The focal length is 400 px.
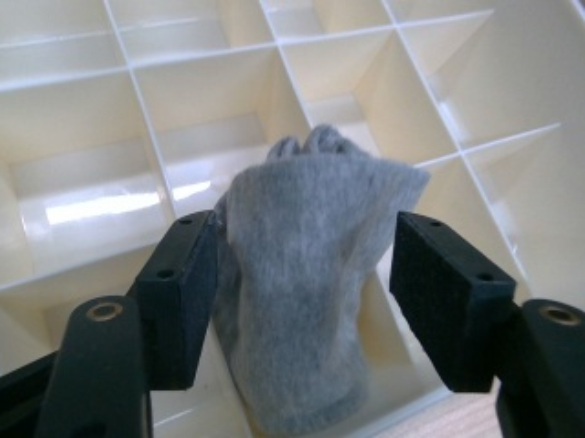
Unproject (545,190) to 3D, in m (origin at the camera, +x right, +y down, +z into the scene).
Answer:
(0.120, -0.013, 0.196)

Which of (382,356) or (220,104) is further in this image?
(220,104)

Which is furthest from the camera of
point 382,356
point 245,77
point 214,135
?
point 214,135

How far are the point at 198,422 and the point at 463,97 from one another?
20.7 centimetres

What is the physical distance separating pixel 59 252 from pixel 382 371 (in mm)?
130

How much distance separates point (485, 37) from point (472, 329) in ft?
0.601

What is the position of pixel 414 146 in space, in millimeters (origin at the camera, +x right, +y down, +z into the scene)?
(55, -33, 185)

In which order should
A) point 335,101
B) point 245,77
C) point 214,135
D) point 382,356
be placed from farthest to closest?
point 335,101 > point 214,135 > point 245,77 > point 382,356

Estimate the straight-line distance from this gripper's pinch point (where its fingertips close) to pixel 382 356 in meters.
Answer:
0.058

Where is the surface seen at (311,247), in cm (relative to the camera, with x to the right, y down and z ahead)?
(0.5, 0.8, 11.8)

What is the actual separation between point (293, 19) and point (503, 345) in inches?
8.01

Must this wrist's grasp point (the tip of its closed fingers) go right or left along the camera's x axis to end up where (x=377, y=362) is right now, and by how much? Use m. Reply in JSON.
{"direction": "right", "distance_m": 0.028}

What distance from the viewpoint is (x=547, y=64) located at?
0.180 metres

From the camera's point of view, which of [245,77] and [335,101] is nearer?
[245,77]

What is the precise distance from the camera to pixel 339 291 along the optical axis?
4.48 inches

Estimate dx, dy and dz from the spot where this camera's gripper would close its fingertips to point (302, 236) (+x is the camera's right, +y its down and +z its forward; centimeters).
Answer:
(0.1, -0.3, 0.3)

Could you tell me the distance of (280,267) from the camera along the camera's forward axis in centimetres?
11.6

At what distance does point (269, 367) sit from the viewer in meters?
0.114

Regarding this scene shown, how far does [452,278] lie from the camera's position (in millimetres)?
74

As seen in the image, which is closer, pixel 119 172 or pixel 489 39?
pixel 119 172

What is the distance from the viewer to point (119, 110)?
152 mm

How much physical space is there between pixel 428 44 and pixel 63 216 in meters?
0.189

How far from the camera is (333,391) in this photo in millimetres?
117

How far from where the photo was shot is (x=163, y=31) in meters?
0.194

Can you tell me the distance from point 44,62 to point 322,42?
4.95 inches

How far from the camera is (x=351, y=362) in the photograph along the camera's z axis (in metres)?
0.114

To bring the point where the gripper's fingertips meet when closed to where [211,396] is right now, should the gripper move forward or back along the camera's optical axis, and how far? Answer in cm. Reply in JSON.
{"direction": "forward", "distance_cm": 4.0}
